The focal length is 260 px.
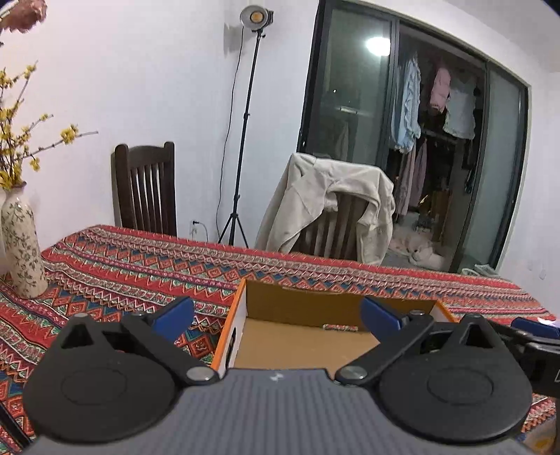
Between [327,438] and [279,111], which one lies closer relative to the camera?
[327,438]

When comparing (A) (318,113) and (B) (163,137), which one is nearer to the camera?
(B) (163,137)

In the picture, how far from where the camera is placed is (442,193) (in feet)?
10.889

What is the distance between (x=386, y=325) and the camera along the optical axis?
10.4 cm

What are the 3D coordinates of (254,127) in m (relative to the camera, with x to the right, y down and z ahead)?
(-0.157, -0.714, 1.666)

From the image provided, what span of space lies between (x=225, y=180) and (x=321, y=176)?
0.839m

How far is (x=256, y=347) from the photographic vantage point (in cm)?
33.6

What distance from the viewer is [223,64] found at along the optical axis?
144.8cm

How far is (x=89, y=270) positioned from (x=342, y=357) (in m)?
0.486

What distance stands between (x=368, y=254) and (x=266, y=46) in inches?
59.45

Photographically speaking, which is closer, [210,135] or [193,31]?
[193,31]

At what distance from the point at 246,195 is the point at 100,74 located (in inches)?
52.91

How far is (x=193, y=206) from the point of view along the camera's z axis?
1.428 m

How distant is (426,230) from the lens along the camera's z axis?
135.06 inches

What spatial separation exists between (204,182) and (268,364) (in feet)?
4.451

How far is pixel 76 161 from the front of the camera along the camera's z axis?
514mm

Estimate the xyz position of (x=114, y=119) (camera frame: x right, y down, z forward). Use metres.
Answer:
(-0.498, -0.346, 0.635)

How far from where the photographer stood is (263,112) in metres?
1.644

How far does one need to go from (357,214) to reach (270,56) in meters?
1.263

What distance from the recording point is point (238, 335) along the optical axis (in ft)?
1.076

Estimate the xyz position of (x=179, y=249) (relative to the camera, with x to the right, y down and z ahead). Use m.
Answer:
(-0.231, 0.038, 0.584)

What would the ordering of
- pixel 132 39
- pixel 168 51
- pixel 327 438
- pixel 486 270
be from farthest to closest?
1. pixel 486 270
2. pixel 168 51
3. pixel 132 39
4. pixel 327 438

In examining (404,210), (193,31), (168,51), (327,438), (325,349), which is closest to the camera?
(327,438)
